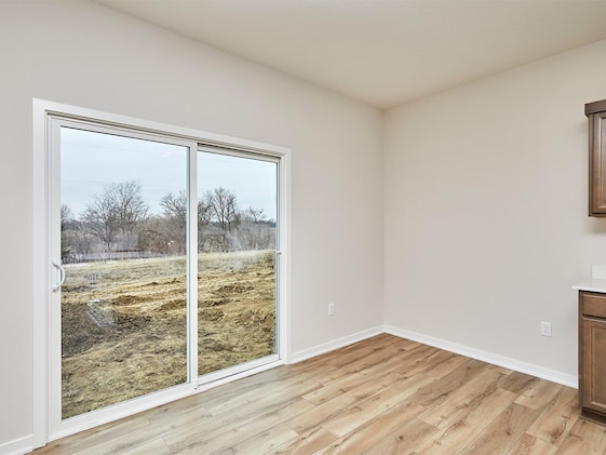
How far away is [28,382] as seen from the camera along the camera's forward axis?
2.00 meters

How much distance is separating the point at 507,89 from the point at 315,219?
7.12 feet

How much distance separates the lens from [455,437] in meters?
2.12

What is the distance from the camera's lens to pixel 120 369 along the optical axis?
239 centimetres

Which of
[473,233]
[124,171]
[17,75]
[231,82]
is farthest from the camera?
[473,233]

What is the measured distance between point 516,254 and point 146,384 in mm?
3310

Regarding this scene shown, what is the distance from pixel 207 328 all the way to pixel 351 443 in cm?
142

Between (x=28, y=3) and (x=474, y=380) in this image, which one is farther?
(x=474, y=380)

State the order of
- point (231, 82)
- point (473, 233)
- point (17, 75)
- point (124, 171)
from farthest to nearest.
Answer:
point (473, 233), point (231, 82), point (124, 171), point (17, 75)

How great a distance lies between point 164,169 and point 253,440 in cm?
198

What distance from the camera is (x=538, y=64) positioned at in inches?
116

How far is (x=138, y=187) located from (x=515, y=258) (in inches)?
129

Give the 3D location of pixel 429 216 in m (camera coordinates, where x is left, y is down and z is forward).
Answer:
(-1.41, -0.12, 3.78)

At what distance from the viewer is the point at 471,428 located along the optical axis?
221 centimetres

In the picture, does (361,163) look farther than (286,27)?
Yes

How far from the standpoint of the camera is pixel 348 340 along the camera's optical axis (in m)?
3.78

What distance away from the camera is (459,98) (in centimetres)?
350

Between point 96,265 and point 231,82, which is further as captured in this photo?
point 231,82

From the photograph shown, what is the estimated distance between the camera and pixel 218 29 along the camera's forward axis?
8.26ft

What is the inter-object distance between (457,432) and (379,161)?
116 inches

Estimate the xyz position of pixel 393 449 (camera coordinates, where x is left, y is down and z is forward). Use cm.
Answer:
(-54, 132, 201)

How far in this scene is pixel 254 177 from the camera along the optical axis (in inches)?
123

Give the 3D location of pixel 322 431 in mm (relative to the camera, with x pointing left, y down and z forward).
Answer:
(-125, 1312, 2170)
